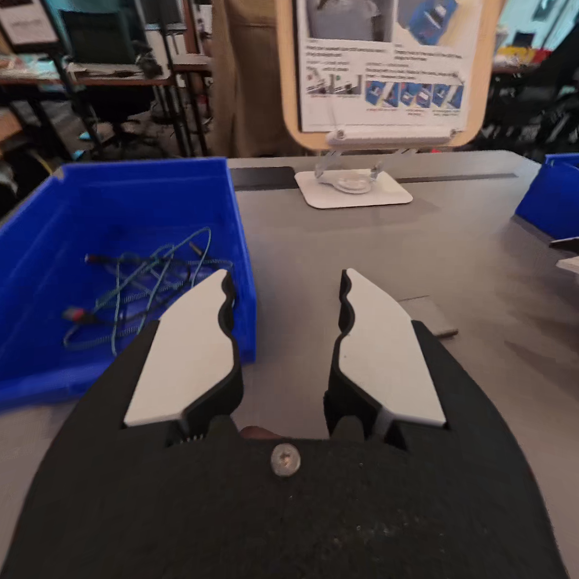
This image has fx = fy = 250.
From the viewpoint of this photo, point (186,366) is 7 cm away.
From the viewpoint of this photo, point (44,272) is 25 cm away.
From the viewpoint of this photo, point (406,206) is 49 cm away.
